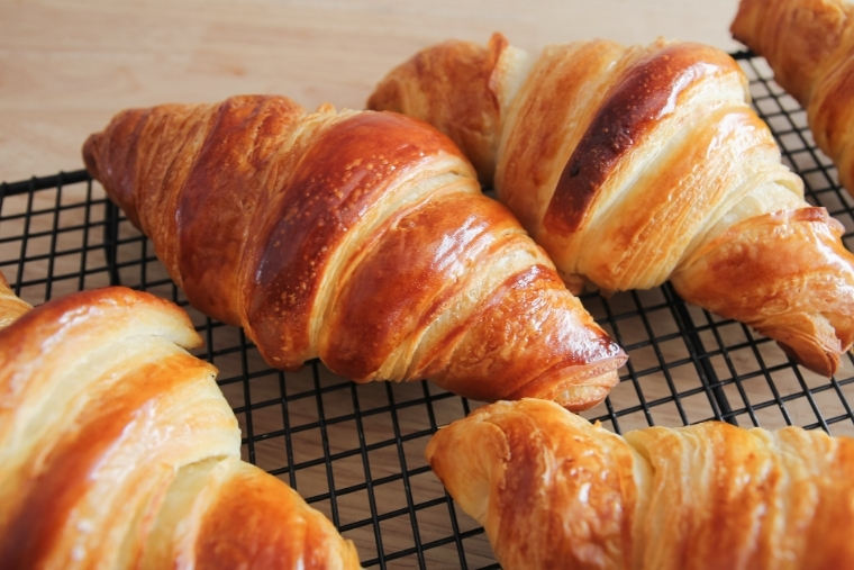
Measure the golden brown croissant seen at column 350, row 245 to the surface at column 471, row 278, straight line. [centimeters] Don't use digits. Three centimetres.
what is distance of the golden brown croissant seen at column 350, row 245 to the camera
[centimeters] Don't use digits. Twenty-six centimetres.
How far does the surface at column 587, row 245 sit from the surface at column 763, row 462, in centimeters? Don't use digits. Eight centimetres.
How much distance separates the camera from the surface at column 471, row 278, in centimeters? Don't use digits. Twenty-six centimetres.
